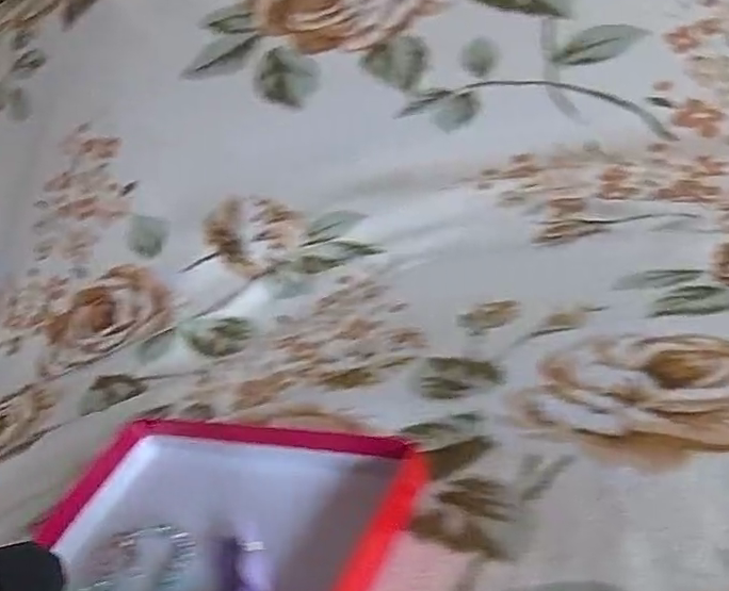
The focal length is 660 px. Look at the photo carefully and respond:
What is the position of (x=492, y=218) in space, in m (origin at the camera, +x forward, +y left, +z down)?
(0.550, -0.106, -0.068)

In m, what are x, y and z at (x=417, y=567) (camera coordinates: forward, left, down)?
(0.285, -0.024, 0.125)

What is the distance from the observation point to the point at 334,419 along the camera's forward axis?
41.2 centimetres

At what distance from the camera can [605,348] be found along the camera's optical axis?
370mm

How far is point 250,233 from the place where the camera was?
612 millimetres

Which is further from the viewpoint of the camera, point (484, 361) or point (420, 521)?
point (484, 361)

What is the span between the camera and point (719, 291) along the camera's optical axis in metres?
0.391

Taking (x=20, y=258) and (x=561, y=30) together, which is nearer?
(x=561, y=30)

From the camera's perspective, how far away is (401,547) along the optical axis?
0.300 metres

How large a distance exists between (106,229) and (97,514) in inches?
14.16

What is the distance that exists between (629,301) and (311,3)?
0.385 m

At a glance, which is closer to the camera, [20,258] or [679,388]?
[679,388]

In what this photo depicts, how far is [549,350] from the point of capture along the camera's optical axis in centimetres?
38.6

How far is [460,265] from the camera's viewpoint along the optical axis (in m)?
0.517

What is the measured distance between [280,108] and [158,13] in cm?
17.3

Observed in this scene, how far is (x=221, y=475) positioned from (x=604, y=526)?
0.754ft

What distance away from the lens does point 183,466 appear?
0.404 metres

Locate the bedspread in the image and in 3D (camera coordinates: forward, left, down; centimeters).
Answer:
[609, 160], at (51.6, -19.7, -12.2)
